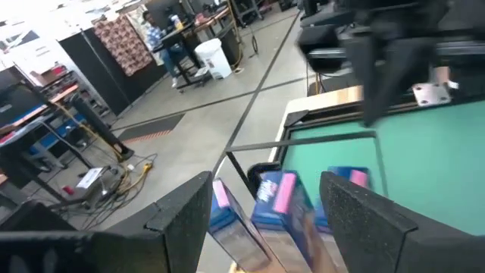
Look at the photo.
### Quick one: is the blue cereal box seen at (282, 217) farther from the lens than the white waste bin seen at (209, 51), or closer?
closer

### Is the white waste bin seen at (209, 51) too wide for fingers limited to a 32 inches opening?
no

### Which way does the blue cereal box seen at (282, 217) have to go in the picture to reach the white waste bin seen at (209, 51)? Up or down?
up

